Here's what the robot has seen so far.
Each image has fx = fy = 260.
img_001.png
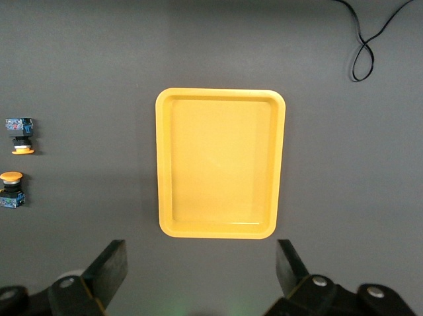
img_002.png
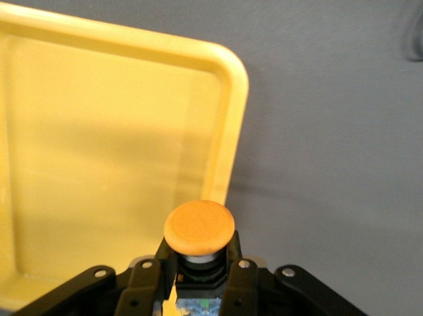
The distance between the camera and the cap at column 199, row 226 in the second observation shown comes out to 137mm.
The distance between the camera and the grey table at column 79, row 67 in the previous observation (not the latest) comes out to 534mm.
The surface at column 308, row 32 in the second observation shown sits 234mm from the camera.
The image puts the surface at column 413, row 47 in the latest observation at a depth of 234mm.
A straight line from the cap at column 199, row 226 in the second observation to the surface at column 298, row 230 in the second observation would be 191mm long.
